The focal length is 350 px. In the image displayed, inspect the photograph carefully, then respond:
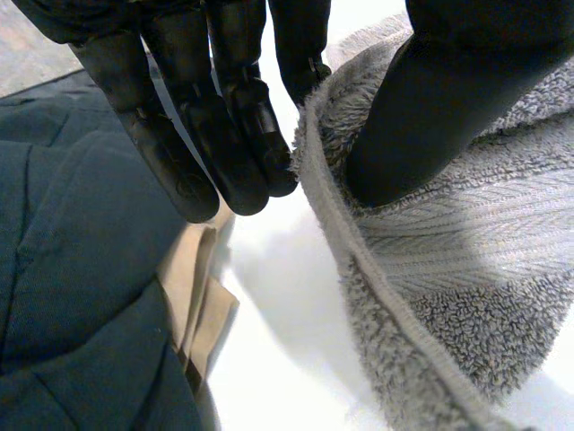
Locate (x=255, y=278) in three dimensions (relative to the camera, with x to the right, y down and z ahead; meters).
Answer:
(-0.021, 0.039, 0.226)

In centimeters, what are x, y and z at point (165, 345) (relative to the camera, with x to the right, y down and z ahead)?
(-6.2, 6.5, 17.9)

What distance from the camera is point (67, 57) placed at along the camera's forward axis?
47.8 centimetres

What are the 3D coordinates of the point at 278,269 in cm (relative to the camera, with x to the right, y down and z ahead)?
(-0.6, 3.3, 22.7)

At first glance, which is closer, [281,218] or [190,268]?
[190,268]

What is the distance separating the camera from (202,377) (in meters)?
0.194

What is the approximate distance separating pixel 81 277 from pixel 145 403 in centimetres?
6.5

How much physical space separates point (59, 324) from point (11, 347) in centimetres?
1.8

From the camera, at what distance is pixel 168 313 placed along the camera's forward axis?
0.190 m

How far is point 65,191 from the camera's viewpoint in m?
0.174

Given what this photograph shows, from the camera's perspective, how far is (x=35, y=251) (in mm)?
157

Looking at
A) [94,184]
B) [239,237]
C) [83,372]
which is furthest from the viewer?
[239,237]

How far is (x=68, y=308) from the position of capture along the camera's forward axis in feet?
0.511

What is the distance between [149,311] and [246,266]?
0.236ft

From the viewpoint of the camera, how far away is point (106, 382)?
0.146 meters

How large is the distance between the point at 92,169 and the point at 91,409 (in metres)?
0.116

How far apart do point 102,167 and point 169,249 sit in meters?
0.058

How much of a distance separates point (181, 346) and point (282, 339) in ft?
0.183

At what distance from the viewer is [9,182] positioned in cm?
16.9

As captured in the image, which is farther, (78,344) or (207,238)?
(207,238)

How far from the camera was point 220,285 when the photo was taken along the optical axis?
8.56 inches

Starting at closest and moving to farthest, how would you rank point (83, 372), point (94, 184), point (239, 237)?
point (83, 372) < point (94, 184) < point (239, 237)

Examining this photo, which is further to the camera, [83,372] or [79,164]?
[79,164]
